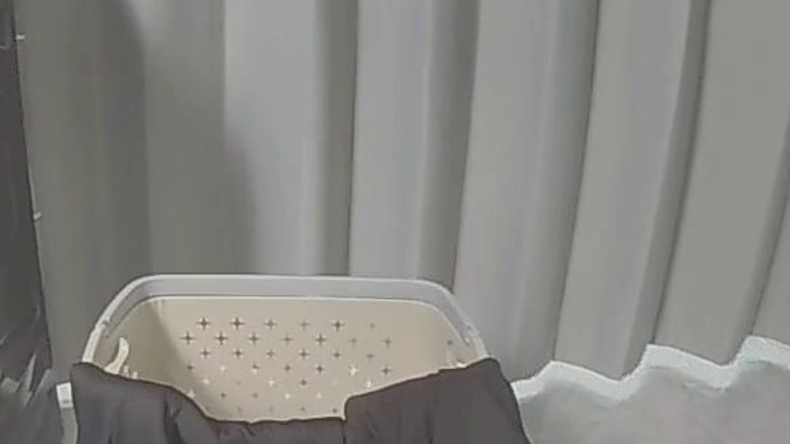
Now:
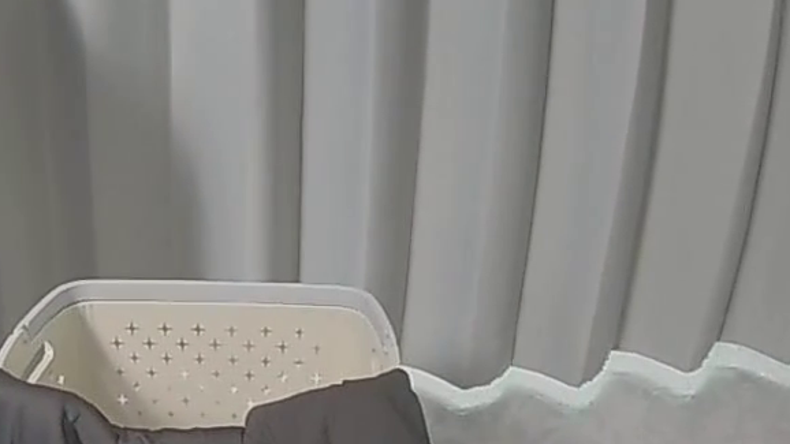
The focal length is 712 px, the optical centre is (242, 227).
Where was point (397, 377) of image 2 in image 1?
[490, 366]
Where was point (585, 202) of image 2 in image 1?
[629, 199]
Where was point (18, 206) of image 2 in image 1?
[70, 203]
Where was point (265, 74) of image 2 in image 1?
[323, 71]
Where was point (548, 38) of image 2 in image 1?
[594, 39]
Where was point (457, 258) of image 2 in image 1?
[505, 254]
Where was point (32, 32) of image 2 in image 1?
[85, 28]
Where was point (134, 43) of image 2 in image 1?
[191, 39]
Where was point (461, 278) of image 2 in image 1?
[508, 273]
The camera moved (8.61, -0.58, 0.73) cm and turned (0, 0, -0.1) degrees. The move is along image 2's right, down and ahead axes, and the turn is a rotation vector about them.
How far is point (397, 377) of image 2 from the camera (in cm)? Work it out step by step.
Match in image 1: (490, 366)
Lens distortion: too large to triangulate
Depth ≈ 59.6 cm
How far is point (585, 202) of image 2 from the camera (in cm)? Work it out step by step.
Match in image 1: (629, 199)
Lens distortion: too large to triangulate
Depth ≈ 108.1 cm
